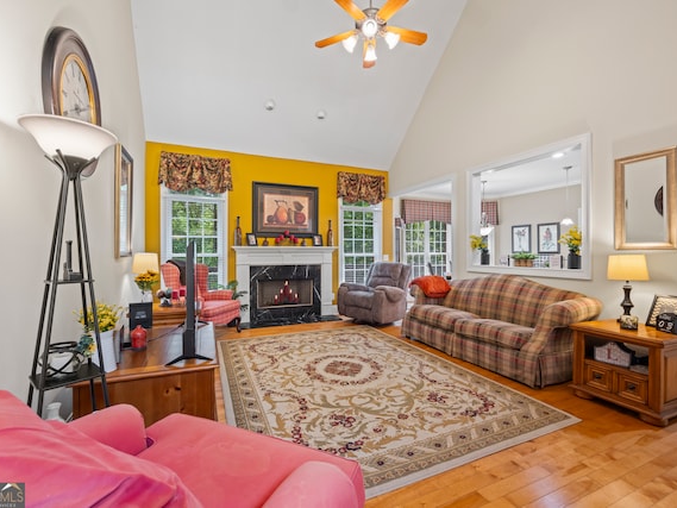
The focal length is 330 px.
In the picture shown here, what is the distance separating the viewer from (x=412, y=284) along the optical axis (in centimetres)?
471

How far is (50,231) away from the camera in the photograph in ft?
5.73

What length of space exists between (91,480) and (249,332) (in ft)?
14.5

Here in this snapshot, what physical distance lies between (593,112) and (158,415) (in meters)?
4.33

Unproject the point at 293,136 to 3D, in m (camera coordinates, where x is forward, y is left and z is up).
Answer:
(5.59, 0.76, 1.98)

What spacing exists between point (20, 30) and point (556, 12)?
449 centimetres

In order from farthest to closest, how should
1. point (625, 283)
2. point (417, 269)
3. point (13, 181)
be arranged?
point (417, 269) → point (625, 283) → point (13, 181)

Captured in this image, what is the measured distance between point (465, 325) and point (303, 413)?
198cm

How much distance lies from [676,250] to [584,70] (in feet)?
6.15

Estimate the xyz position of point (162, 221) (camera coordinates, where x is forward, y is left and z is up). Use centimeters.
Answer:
(513, 274, 50)

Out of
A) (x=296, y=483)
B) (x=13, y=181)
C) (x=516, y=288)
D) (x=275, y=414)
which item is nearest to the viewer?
(x=296, y=483)

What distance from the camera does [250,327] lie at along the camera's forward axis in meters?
5.03

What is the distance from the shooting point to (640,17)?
291 centimetres

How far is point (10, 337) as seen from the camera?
1.42 metres

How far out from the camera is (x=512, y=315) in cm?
369

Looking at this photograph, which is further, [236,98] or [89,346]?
[236,98]

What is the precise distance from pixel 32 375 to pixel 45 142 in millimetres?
918

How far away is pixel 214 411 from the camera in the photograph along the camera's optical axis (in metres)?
1.89

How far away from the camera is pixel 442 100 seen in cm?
511

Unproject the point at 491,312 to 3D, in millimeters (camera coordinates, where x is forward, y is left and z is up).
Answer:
(3914, -1768, -671)

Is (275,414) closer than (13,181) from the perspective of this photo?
No

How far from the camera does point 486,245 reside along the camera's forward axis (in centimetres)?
464

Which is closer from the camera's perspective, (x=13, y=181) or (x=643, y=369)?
(x=13, y=181)
